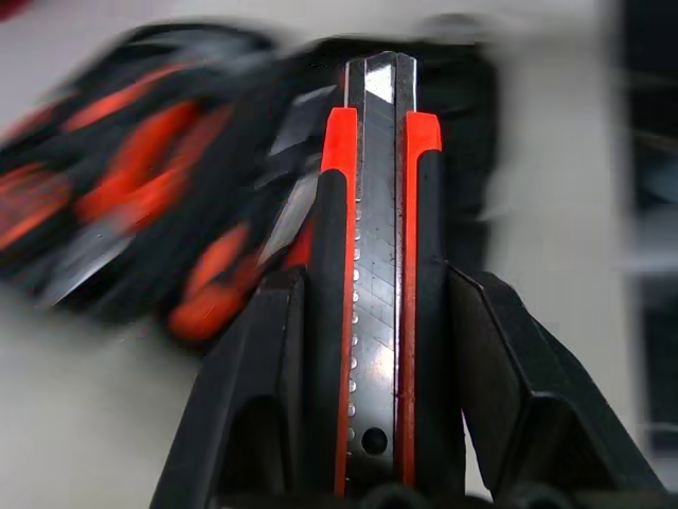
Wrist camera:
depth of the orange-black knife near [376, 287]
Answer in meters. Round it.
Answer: approximately 0.09 m
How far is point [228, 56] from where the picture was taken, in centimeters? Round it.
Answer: approximately 29 cm
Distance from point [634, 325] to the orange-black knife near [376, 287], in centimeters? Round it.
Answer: approximately 15 cm
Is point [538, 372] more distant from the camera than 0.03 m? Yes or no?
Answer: yes
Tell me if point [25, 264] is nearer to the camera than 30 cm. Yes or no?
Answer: yes
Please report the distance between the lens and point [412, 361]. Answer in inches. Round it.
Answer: approximately 3 in
